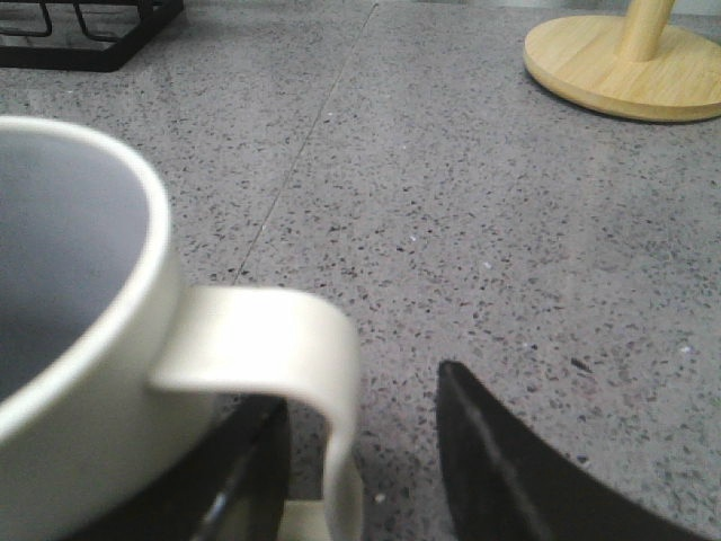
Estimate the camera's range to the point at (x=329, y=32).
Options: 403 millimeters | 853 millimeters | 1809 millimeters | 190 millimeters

403 millimeters

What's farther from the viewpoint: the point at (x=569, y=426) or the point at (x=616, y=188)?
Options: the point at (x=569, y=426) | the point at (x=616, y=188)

the point at (x=616, y=188)

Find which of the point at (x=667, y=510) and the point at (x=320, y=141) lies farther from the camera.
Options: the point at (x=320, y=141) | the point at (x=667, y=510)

the point at (x=320, y=141)

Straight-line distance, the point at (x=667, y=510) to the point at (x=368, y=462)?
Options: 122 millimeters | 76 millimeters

76 millimeters

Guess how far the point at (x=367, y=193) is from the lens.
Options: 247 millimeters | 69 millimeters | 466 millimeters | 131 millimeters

247 millimeters

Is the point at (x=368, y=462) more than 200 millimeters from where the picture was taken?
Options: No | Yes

No

